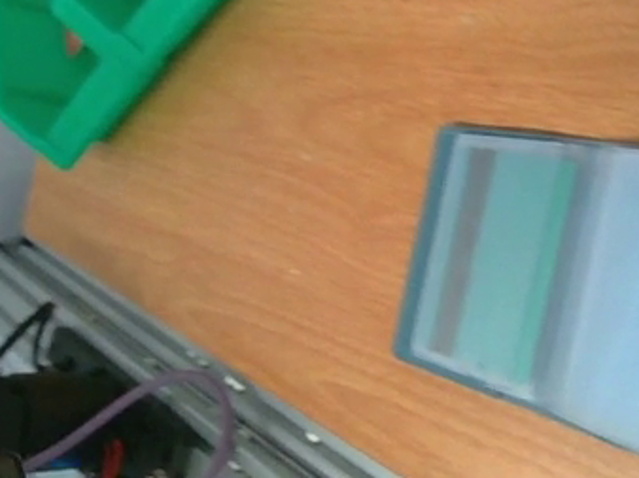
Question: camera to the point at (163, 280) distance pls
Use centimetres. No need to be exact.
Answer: 49 cm.

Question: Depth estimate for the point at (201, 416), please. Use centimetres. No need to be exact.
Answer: 43 cm.

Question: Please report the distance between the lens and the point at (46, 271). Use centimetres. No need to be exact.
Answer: 64 cm.

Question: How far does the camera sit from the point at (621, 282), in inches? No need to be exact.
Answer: 9 in.

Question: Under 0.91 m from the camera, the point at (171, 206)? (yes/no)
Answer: Yes.

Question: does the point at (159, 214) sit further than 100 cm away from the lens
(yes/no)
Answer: No.

